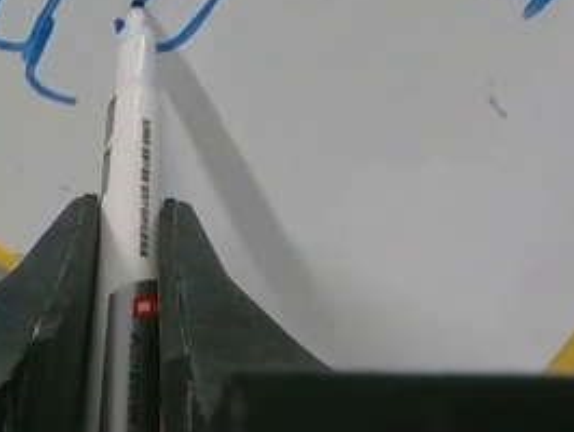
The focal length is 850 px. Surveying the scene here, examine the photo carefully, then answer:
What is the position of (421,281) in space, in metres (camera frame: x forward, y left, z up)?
(0.183, -0.027, -0.013)

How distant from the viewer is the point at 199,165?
181mm

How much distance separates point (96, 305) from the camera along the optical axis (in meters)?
0.124

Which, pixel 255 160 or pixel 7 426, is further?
pixel 255 160

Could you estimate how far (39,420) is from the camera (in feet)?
0.259

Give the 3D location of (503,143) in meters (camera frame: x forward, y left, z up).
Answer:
(0.167, -0.040, 0.014)

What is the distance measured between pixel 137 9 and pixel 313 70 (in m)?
0.038

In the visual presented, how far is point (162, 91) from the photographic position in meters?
0.175

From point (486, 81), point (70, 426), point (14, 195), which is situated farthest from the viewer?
point (14, 195)

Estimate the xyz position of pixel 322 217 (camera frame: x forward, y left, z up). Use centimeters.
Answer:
(18.1, -0.7, 0.0)

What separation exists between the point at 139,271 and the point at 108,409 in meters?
0.022

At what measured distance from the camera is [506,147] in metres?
0.168

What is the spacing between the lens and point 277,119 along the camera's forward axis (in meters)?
0.173

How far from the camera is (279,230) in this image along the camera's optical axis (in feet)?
0.603

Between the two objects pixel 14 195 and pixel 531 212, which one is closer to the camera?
pixel 531 212

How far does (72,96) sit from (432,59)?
76 mm

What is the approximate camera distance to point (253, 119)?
6.85 inches

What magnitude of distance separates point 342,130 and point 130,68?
0.044 metres

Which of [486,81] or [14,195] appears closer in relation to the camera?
[486,81]

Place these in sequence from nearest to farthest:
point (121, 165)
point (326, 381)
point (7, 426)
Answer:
point (326, 381), point (7, 426), point (121, 165)

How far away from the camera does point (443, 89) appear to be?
16.5cm

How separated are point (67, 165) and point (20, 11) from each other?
0.036 meters
